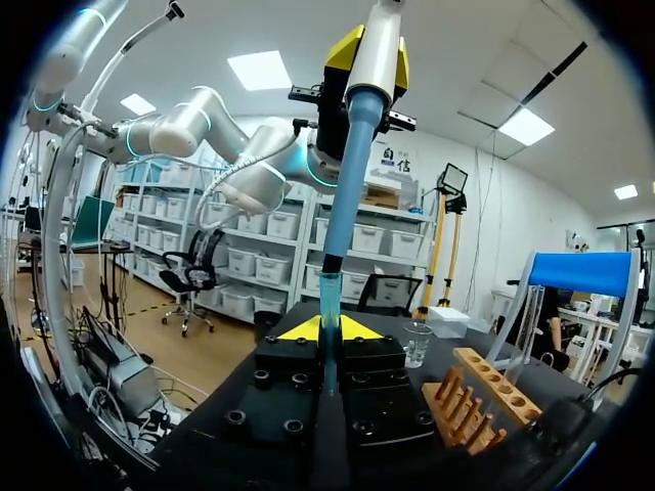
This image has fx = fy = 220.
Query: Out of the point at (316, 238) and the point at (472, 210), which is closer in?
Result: point at (316, 238)
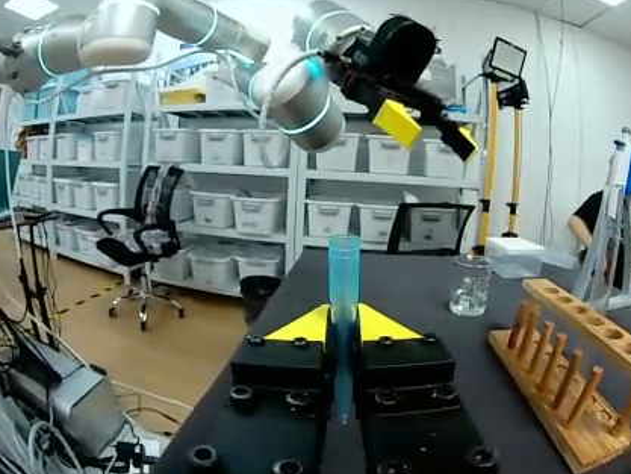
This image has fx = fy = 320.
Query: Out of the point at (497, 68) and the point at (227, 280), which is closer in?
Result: point at (497, 68)
